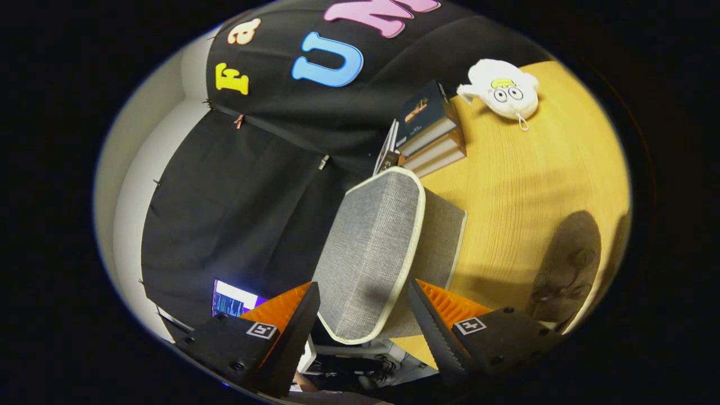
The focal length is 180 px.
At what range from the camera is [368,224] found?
0.224 metres

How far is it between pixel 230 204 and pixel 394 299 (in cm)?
126.3

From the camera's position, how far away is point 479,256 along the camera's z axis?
243 millimetres

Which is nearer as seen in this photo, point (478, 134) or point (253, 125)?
point (478, 134)

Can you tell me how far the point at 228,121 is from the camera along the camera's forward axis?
1038 mm

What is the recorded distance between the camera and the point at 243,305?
2.482ft

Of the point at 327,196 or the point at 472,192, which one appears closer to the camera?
the point at 472,192

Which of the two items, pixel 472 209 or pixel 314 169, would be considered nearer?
pixel 472 209

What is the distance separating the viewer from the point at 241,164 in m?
1.057

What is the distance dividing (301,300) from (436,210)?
0.729 feet

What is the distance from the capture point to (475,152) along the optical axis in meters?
0.333

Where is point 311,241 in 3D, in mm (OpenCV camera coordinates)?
(-345, 230, 1134)

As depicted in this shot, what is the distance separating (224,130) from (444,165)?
1589 mm

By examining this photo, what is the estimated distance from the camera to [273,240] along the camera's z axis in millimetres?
1062

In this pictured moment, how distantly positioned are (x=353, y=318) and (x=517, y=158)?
36.8 centimetres

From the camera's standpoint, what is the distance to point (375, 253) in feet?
0.634

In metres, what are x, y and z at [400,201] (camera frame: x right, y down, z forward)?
(0.041, -0.012, 0.215)
